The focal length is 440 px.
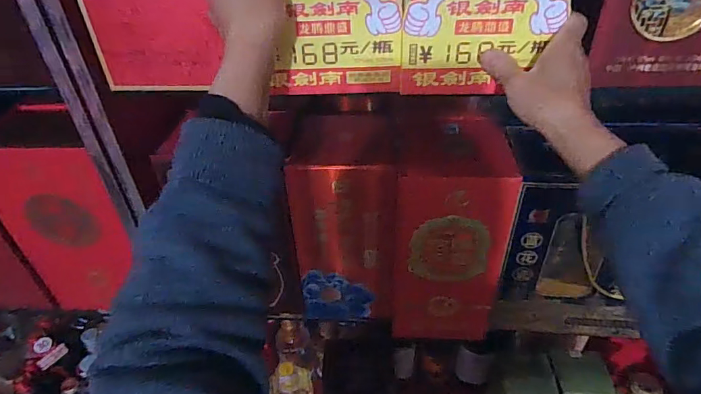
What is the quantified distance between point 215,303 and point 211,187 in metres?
0.076

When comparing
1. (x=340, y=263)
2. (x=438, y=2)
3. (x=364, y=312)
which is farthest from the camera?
(x=364, y=312)

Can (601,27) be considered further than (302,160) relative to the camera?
No

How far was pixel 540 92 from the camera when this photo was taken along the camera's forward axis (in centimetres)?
35.6

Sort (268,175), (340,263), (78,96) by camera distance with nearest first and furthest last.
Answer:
1. (268,175)
2. (78,96)
3. (340,263)

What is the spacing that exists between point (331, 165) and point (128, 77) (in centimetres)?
22.3

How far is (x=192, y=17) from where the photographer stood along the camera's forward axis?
39.8 centimetres

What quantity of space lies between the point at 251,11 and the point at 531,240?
40.8cm

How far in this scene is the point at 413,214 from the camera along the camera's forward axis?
49.2 centimetres

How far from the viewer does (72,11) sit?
404 mm

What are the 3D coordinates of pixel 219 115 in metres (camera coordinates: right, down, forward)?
(-0.092, -0.057, 0.308)

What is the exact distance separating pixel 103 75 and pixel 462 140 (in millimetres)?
394

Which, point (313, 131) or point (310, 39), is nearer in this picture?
point (310, 39)

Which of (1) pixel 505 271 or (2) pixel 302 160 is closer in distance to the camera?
(2) pixel 302 160

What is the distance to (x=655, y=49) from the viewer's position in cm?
39.9

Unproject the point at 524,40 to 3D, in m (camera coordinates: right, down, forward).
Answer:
(0.153, -0.138, 0.386)

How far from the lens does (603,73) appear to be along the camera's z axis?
40.9cm

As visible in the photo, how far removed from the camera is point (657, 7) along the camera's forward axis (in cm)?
37.8

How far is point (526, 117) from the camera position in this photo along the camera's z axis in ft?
1.172

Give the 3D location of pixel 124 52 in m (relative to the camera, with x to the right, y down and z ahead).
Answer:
(-0.218, -0.139, 0.423)

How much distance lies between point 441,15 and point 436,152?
0.172 m

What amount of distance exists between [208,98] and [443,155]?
286 millimetres

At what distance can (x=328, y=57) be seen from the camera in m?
0.407
